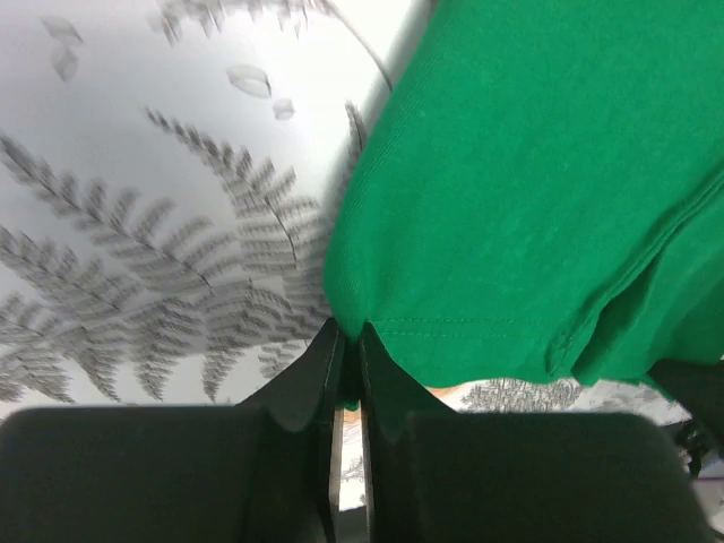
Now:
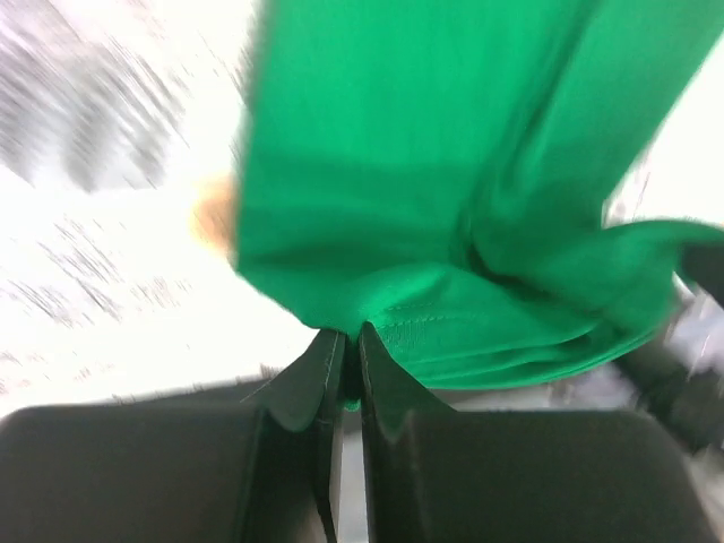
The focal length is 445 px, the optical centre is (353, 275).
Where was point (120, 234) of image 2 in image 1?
hidden
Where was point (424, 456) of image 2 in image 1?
on the gripper
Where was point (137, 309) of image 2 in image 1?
hidden
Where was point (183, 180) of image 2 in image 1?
hidden
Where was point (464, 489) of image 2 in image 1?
on the gripper
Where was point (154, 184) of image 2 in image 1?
hidden
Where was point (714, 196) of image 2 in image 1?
out of view
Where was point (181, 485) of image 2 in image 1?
on the gripper
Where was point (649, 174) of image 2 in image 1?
out of view
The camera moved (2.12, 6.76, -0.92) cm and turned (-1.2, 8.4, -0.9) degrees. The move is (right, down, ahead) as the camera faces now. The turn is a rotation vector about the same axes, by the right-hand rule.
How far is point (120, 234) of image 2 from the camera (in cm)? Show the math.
Same point in image 1: hidden, so can't triangulate
Depth ≈ 17.3 cm
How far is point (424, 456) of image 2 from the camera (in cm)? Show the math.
Same point in image 1: it moves with the camera, so can't triangulate
Depth ≈ 3.7 cm
